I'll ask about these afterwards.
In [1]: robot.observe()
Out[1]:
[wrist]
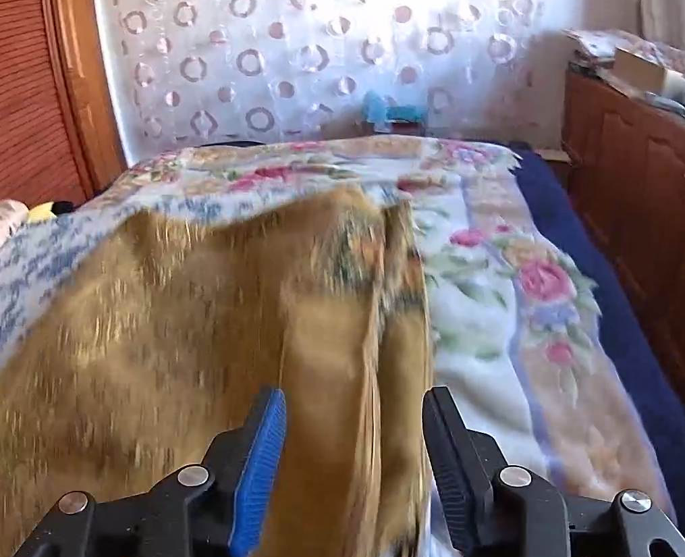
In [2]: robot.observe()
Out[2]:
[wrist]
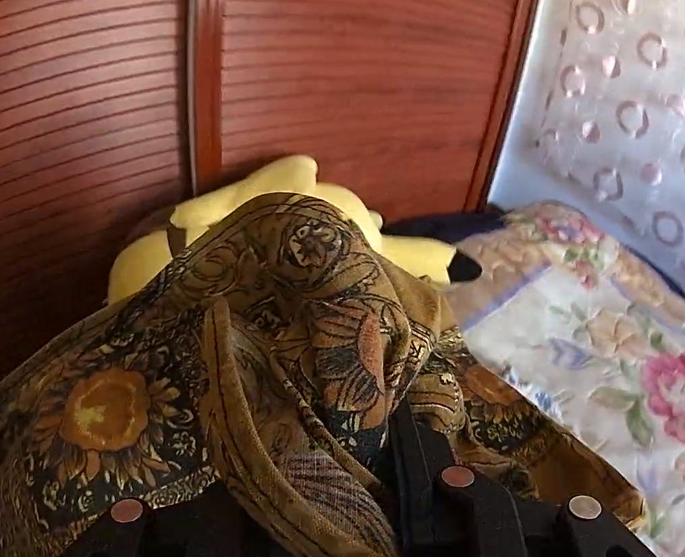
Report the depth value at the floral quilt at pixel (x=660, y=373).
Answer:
62.9 centimeters.
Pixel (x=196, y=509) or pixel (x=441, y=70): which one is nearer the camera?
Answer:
Pixel (x=196, y=509).
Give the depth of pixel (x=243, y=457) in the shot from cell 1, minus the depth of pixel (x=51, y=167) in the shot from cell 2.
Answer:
-40.0 centimeters.
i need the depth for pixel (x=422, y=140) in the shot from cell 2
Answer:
86.1 centimeters.
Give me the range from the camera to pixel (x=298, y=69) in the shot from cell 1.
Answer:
188.0 centimeters.
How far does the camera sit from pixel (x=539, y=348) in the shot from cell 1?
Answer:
59.4 centimeters.
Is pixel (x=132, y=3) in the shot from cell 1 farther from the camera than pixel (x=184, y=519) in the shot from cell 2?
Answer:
Yes.
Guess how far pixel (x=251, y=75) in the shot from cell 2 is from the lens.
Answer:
57.4 centimeters.
